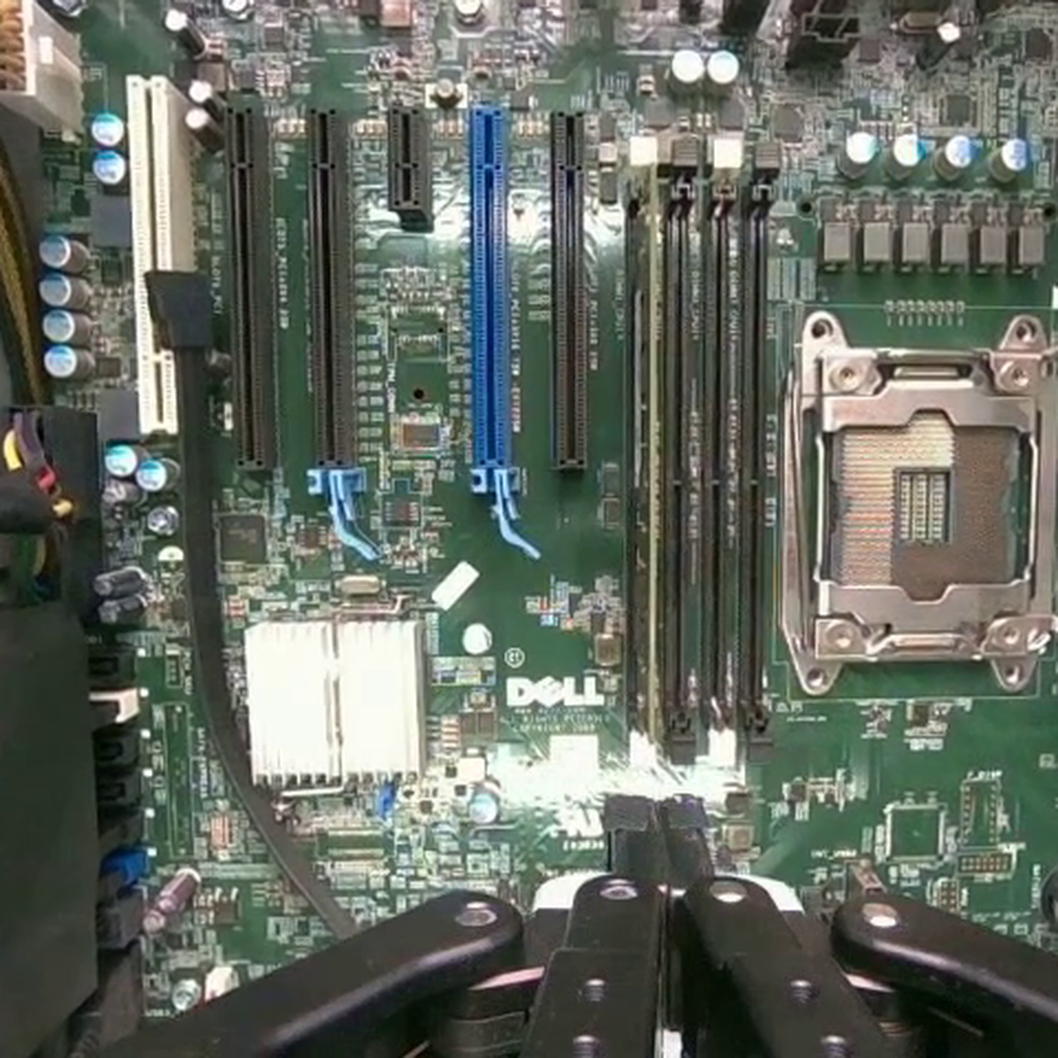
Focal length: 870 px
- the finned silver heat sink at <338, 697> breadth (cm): 4.5
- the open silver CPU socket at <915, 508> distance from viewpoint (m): 0.235
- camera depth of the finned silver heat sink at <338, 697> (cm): 22.6
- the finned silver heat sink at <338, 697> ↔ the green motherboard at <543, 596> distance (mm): 60
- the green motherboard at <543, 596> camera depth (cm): 23.5
